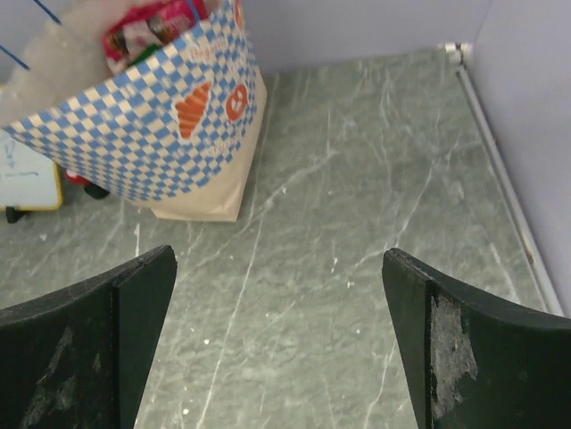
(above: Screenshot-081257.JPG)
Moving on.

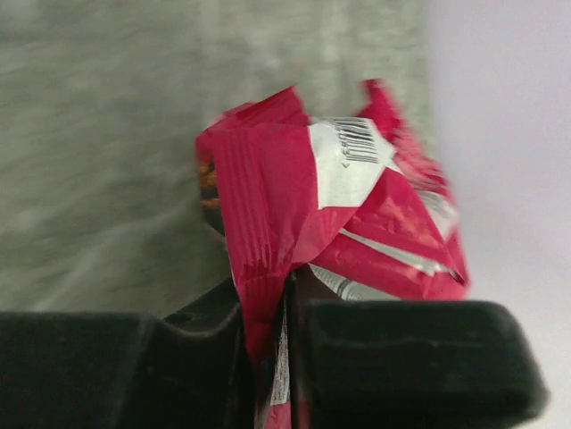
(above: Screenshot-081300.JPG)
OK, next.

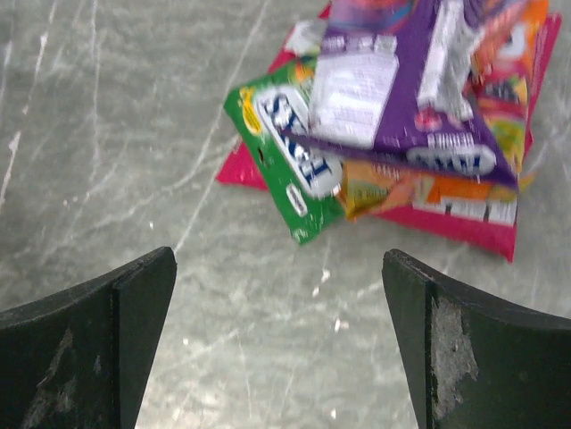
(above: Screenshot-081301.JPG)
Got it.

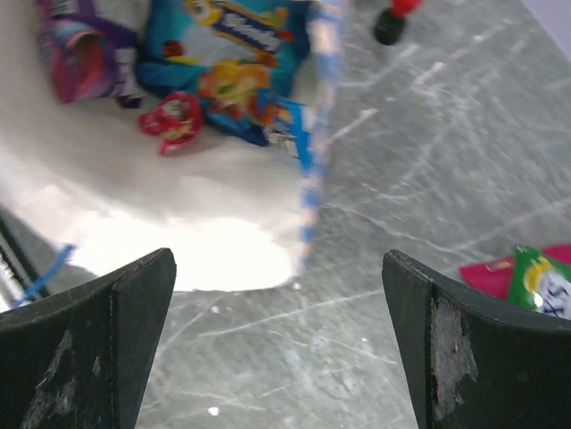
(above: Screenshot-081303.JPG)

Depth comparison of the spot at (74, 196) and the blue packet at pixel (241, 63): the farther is the blue packet at pixel (241, 63).
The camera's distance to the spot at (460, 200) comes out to 43 centimeters.
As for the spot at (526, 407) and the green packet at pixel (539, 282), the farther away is the green packet at pixel (539, 282).
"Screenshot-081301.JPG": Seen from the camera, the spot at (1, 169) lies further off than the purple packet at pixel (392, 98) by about 15 centimeters.
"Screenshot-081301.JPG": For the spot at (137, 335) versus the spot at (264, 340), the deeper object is the spot at (264, 340).
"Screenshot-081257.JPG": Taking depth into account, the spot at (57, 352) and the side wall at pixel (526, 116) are 64 centimeters apart.
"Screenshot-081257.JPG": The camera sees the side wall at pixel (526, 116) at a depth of 53 centimeters.
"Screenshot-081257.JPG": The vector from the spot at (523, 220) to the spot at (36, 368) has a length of 62 centimeters.
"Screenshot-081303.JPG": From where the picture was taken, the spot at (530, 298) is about 37 centimeters away.
